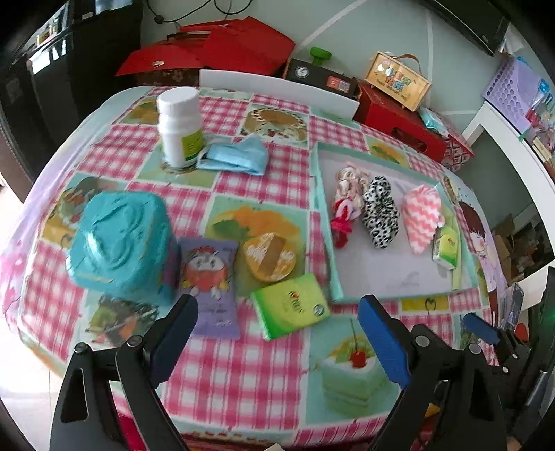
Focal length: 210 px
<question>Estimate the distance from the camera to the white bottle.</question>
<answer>approx. 20.3 cm</answer>
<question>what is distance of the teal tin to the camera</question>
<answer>approx. 11.2 cm</answer>
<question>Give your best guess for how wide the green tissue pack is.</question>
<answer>approx. 4.6 cm</answer>
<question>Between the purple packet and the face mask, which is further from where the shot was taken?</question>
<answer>the face mask</answer>
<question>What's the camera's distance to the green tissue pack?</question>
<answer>approx. 18.2 cm</answer>
